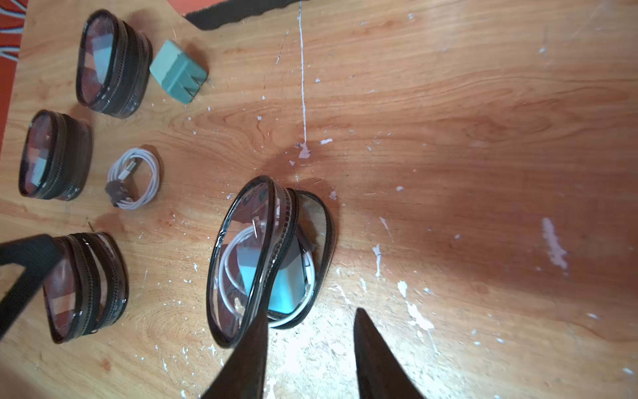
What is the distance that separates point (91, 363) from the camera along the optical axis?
0.256 metres

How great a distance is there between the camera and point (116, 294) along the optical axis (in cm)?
23.6

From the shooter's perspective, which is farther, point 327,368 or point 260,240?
point 327,368

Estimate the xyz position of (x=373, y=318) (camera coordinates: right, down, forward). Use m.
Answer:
(0.045, 0.084, 0.163)

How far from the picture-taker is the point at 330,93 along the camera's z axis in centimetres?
19.1

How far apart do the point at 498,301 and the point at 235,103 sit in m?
0.257

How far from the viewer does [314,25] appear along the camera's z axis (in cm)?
20.2

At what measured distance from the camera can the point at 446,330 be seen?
0.484 feet

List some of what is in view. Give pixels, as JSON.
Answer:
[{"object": "loose cable", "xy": [135, 178]}]

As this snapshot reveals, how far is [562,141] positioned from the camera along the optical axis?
137 millimetres

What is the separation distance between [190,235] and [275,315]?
0.426 feet

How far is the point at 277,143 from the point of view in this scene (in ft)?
0.667

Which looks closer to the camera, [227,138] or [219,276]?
[219,276]

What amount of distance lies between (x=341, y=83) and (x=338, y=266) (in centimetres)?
14.0

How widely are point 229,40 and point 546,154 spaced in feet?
0.923

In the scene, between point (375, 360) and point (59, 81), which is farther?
point (59, 81)

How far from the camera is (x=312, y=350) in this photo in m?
0.175

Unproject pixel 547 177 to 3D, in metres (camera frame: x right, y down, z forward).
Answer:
(0.146, -0.010, 0.138)
